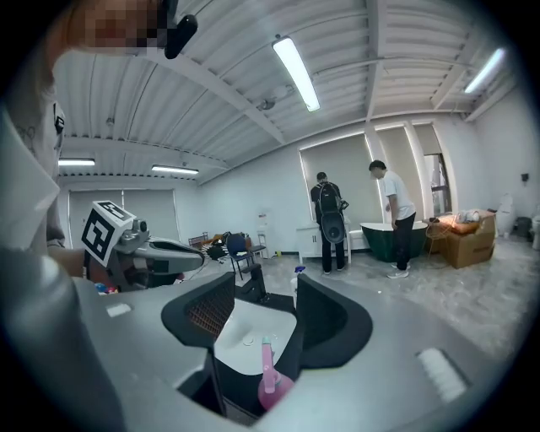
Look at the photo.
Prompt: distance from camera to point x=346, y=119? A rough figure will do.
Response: 196 cm

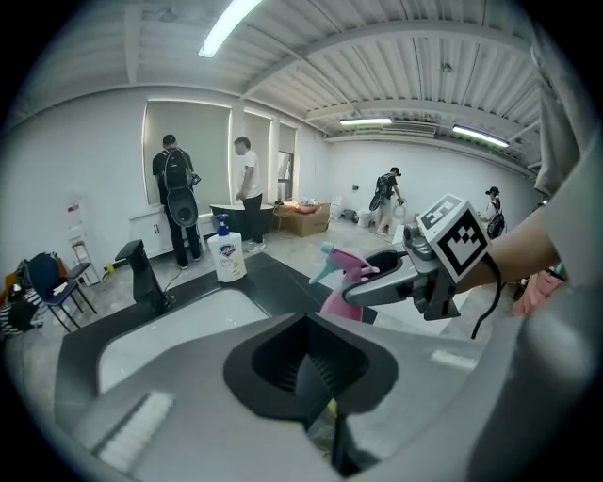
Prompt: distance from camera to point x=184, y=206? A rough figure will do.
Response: 131 cm

